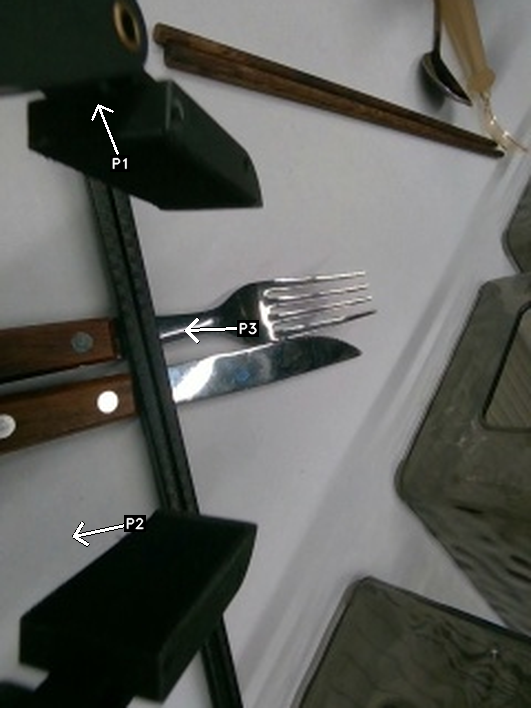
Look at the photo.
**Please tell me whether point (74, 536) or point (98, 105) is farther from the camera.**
Point (74, 536).

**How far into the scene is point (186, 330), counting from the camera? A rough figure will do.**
Approx. 160 mm.

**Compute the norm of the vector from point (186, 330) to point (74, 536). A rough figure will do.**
Approx. 68 mm.

